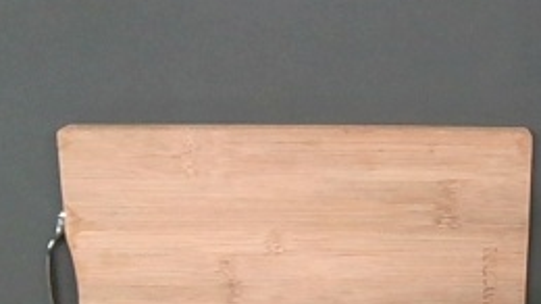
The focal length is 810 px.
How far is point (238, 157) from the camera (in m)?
0.568
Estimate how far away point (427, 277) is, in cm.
58.6
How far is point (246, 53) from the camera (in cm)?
56.3
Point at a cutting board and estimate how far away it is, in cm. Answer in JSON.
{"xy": [286, 282], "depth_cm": 58.9}
